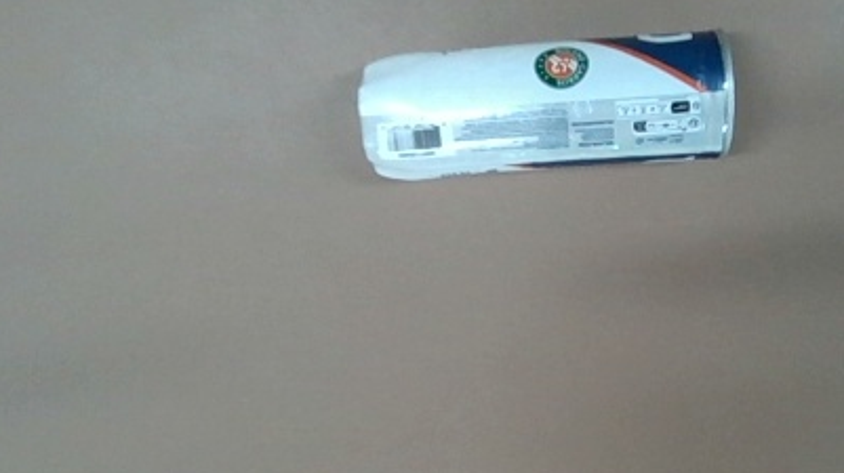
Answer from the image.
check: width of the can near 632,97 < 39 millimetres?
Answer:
Nope
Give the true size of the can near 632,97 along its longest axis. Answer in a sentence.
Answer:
The maximum extent of the can near 632,97 is roughly 208 millimetres.
